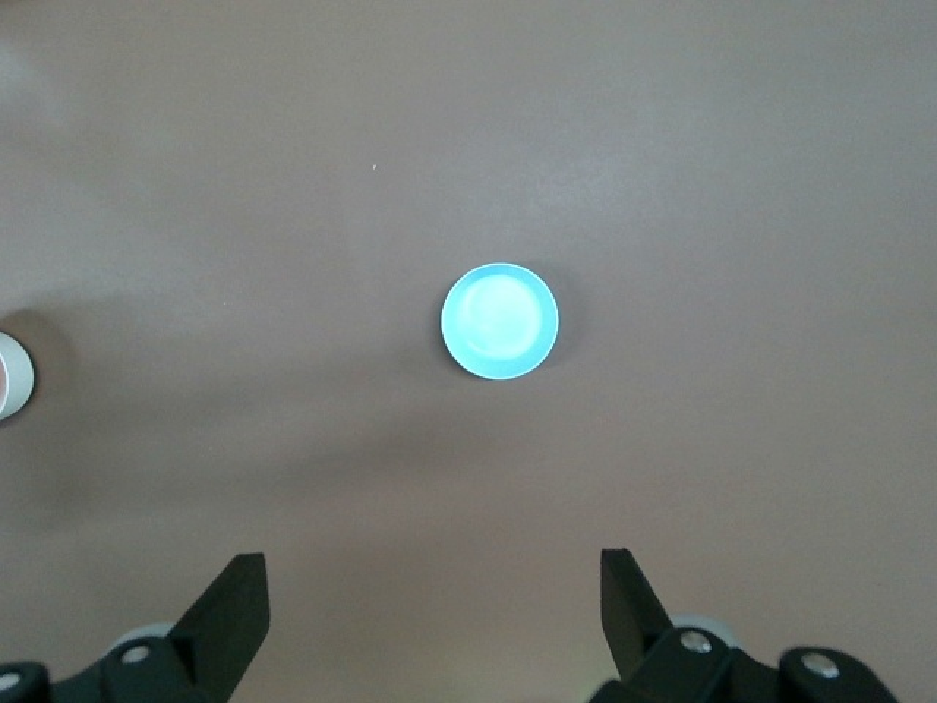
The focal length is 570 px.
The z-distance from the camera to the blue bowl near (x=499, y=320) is 62.7 centimetres.
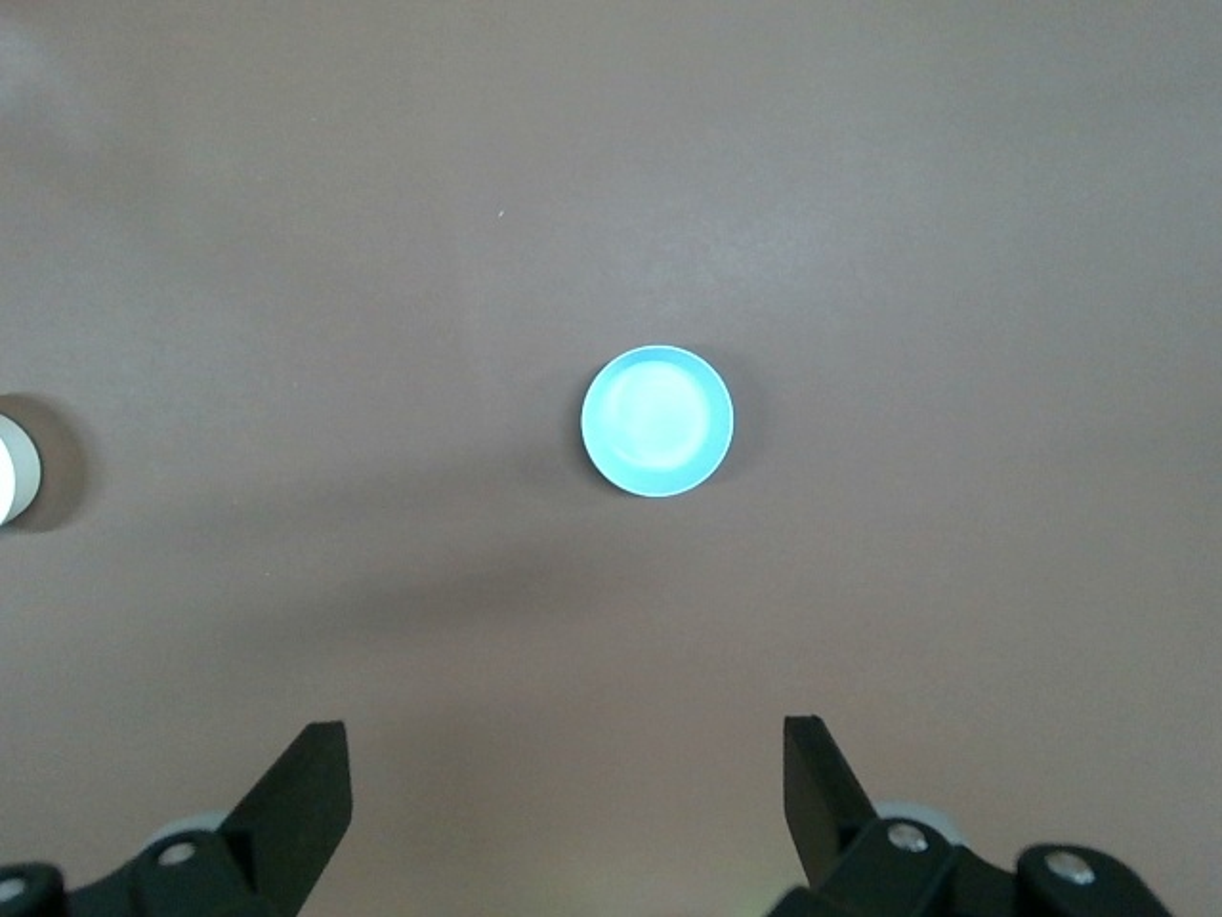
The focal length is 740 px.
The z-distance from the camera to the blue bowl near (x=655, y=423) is 63.1 centimetres.
